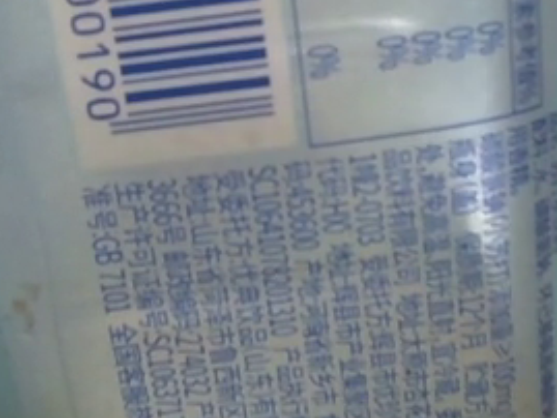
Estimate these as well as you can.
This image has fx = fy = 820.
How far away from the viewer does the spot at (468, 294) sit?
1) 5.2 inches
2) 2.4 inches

2

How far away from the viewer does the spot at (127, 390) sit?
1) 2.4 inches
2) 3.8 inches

1

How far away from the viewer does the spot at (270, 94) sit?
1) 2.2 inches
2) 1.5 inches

1

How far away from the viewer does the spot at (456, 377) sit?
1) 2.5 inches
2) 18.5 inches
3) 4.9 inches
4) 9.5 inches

1

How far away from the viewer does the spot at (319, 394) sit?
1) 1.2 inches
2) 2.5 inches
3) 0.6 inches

2

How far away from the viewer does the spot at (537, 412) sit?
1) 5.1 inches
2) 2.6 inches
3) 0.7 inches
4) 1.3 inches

2

